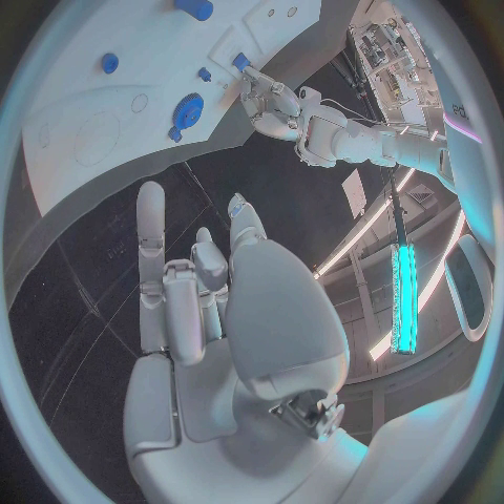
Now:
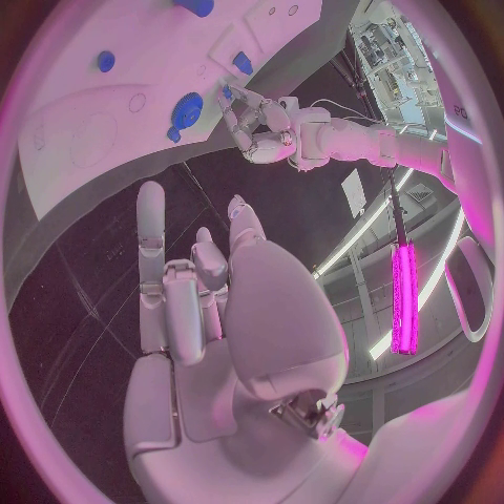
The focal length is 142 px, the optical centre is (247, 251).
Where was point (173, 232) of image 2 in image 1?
[173, 232]
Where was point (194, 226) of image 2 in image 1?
[194, 226]
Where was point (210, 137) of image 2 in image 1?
[211, 136]
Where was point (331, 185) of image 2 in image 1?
[331, 185]
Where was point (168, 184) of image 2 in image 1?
[169, 183]
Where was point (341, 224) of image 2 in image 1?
[342, 224]
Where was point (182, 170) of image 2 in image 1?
[183, 170]
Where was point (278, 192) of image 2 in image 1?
[279, 192]
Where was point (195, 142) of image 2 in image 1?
[196, 142]
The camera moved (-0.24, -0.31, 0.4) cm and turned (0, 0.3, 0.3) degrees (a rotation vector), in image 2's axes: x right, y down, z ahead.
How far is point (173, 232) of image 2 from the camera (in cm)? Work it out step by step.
In image 1: (173, 232)
Lens distortion: too large to triangulate
Depth by eye ≈ 74.8 cm
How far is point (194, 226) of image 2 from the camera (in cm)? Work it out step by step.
In image 1: (194, 226)
Lens distortion: small
Corrected for the turn = (194, 226) rotated by (0, -0.3, -0.3) degrees = (193, 226)
Parallax in x = 193 - 194 = -1 px, too small to triangulate
Depth by eye ≈ 86.6 cm
